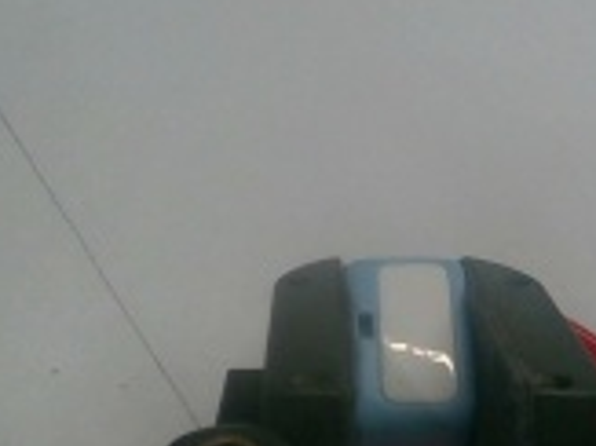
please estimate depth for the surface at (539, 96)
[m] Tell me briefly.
Approximately 0.206 m.
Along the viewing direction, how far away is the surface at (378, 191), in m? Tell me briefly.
About 0.187 m.
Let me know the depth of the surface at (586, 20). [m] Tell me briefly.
I'd estimate 0.225 m.
